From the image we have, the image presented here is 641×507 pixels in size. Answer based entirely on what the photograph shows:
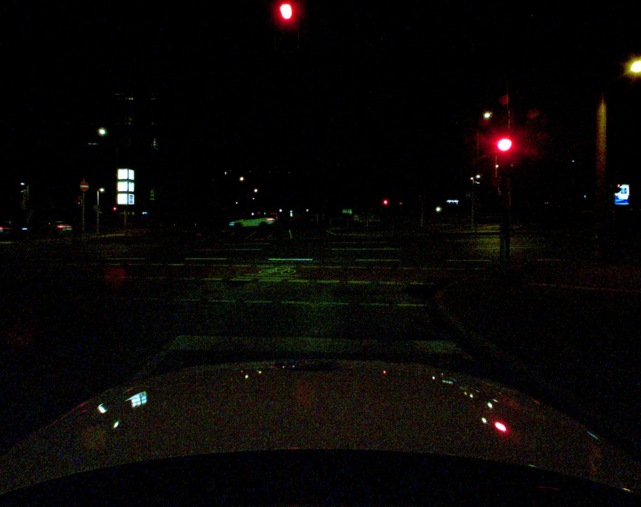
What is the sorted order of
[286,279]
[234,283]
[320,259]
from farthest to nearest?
[320,259] → [286,279] → [234,283]

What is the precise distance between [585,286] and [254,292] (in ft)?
21.4

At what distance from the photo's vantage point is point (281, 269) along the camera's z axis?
36.1ft

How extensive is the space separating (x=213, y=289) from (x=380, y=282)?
3.72 m

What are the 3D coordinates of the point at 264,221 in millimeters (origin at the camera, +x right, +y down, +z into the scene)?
(-5898, -3187, 39822)

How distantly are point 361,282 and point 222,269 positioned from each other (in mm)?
4130

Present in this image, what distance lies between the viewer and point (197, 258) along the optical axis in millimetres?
13617

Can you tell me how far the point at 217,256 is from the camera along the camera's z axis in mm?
14208

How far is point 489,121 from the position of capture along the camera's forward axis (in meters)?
48.8

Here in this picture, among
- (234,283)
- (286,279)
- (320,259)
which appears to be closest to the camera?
(234,283)

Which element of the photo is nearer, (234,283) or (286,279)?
(234,283)

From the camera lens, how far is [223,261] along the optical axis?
12.7 meters

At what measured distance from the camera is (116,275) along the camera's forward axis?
32.0 feet

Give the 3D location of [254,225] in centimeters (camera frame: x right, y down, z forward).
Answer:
(-692, -281, 3990)

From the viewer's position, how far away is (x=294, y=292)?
7.92 m

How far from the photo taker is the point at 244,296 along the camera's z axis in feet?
25.0

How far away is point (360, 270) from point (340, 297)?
11.8ft

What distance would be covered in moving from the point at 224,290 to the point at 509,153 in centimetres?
672

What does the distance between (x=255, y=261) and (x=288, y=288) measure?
491 cm

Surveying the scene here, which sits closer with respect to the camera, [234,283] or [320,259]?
[234,283]

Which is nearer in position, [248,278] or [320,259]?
[248,278]

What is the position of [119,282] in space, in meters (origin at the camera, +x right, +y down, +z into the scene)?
(-4.65, 0.65, 8.88)

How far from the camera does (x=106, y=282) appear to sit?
879 centimetres
